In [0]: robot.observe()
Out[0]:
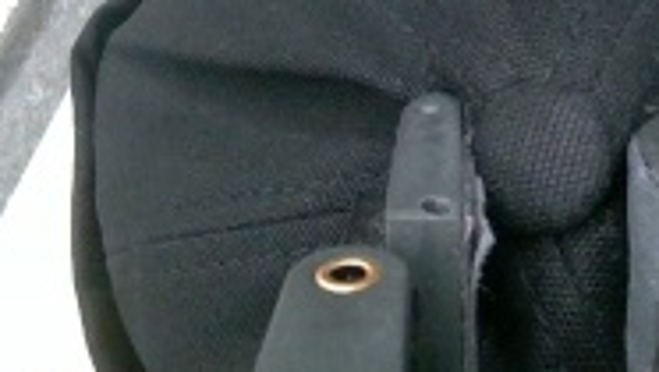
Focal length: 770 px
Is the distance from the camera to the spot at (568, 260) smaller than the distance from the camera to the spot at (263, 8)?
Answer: Yes.
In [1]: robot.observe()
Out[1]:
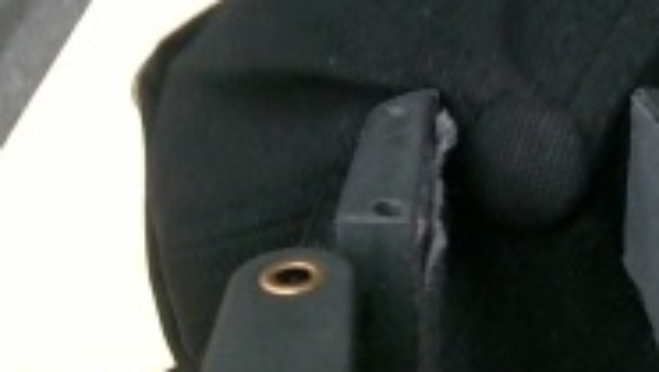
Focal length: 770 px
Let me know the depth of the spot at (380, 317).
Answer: It's roughly 79 millimeters from the lens.
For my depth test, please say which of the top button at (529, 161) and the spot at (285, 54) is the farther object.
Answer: The spot at (285, 54) is further away.
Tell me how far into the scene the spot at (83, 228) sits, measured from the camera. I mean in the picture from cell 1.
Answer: About 471 millimeters from the camera.
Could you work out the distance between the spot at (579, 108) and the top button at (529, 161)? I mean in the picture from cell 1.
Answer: Roughly 11 millimeters in a straight line.
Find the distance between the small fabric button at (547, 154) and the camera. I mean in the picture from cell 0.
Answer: Its depth is about 91 millimeters.
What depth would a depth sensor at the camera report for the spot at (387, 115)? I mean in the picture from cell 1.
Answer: About 103 millimeters.
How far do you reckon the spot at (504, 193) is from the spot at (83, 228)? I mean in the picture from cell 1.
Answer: Straight line: 404 millimeters.
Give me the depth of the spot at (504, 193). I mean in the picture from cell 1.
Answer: It's roughly 100 millimeters from the lens.
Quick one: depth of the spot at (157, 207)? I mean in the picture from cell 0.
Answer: Estimated at 120 millimeters.
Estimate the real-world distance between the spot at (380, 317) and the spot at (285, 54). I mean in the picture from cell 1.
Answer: That's roughly 59 millimeters.
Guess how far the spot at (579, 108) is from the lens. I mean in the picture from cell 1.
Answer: I'd estimate 102 millimeters.
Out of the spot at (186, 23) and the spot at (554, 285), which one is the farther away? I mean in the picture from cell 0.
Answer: I'd go with the spot at (186, 23).
